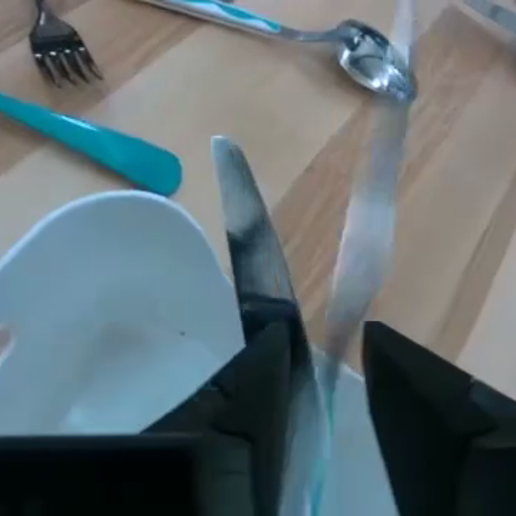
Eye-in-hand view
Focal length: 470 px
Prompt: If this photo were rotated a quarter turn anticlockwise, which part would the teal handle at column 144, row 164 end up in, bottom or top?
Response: bottom

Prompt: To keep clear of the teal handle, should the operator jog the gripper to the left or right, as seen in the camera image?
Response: right

